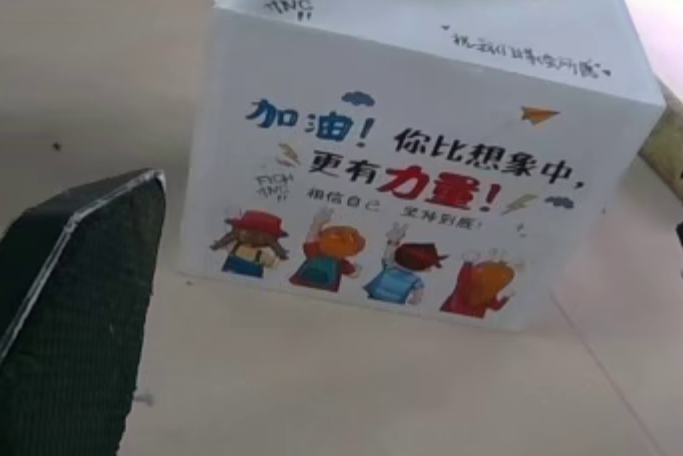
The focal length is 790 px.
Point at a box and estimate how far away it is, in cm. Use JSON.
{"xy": [412, 137], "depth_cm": 31.5}
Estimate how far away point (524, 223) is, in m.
0.340
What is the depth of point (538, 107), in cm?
30.3
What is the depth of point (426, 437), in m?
0.341
